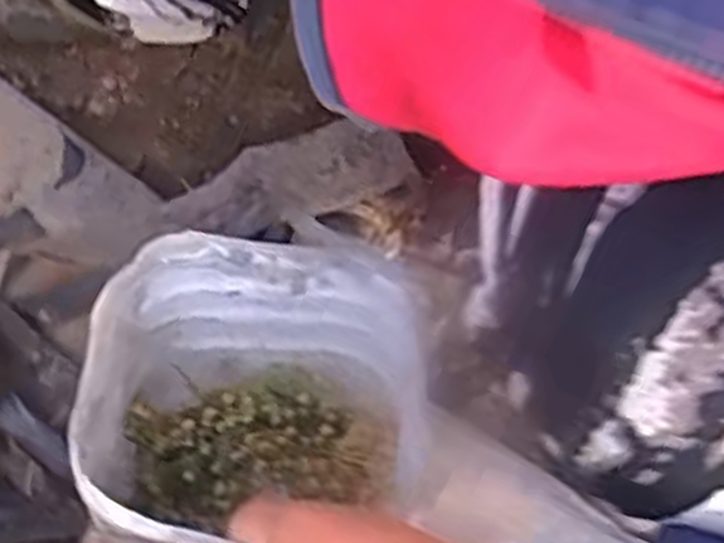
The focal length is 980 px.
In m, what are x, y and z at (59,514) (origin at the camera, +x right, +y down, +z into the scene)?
(-0.164, 0.133, 0.513)

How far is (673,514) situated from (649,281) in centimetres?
7.1

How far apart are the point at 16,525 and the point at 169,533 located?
19.9cm

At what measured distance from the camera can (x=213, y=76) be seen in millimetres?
705

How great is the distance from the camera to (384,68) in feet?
0.879

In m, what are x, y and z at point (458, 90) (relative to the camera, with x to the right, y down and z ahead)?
(0.023, -0.047, 0.267)

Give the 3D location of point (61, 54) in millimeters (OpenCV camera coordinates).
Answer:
(-213, -155, 676)

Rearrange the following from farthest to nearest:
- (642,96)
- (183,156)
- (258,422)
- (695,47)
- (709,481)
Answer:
(183,156), (258,422), (709,481), (642,96), (695,47)

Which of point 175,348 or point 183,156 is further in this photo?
point 183,156

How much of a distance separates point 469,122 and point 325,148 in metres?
0.375

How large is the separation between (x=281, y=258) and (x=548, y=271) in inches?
6.97

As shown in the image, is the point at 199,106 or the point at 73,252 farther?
the point at 199,106

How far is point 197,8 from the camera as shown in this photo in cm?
61.3

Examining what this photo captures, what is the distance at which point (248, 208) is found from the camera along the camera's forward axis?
1.964 feet

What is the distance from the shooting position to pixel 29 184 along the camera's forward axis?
2.061 feet

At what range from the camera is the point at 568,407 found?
0.299 meters

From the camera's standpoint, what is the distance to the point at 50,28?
661 millimetres

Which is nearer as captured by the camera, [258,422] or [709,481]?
[709,481]

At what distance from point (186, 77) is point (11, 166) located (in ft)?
0.477

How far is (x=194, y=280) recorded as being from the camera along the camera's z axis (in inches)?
18.27

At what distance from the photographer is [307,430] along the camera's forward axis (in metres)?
0.509

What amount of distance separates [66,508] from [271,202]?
222 millimetres

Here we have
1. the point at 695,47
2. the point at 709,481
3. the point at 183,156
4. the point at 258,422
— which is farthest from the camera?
the point at 183,156
